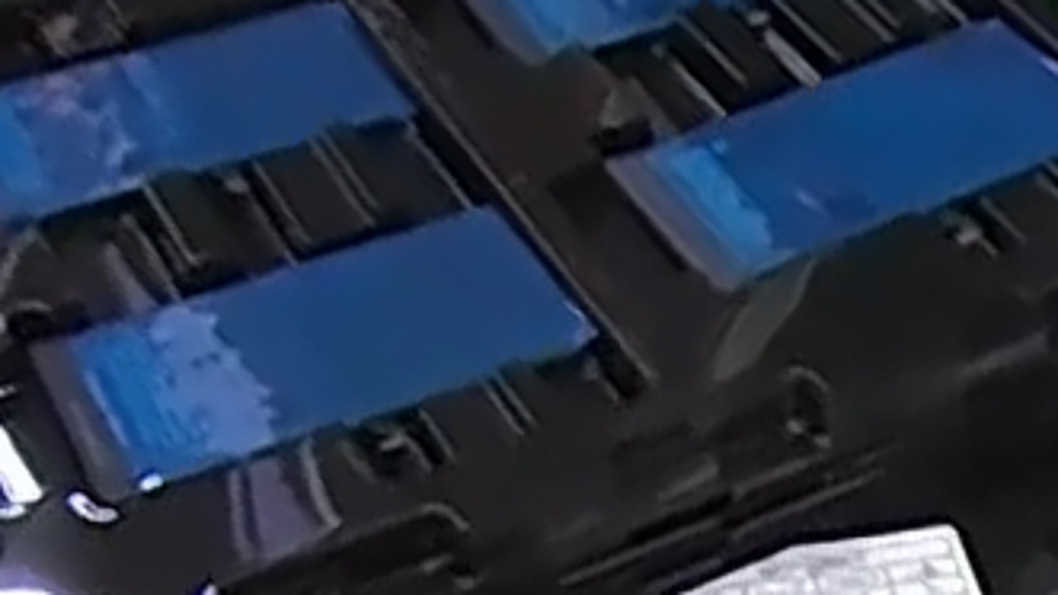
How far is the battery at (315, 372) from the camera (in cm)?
40.3
